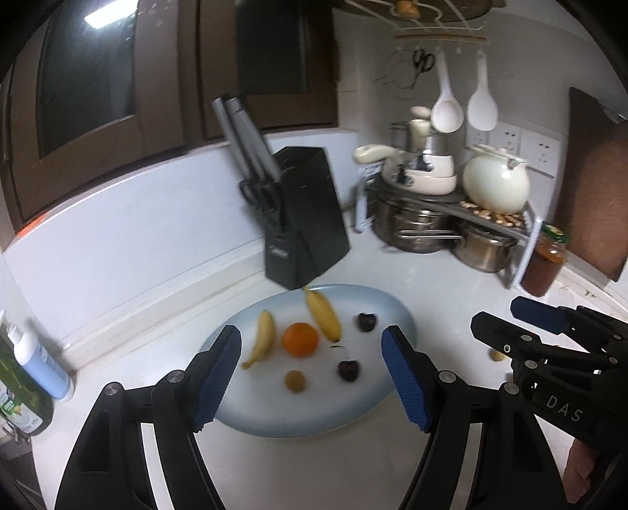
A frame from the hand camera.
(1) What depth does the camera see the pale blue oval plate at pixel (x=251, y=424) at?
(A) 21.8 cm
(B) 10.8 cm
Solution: A
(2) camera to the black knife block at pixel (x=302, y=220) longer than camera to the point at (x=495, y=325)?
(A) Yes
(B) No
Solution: A
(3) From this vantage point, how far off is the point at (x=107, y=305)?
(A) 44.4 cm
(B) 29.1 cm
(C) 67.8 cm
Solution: B
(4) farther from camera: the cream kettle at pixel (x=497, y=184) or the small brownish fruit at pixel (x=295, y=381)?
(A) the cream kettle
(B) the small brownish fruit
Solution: A
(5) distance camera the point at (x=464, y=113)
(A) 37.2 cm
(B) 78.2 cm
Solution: A
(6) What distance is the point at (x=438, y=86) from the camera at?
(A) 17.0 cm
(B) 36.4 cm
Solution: B
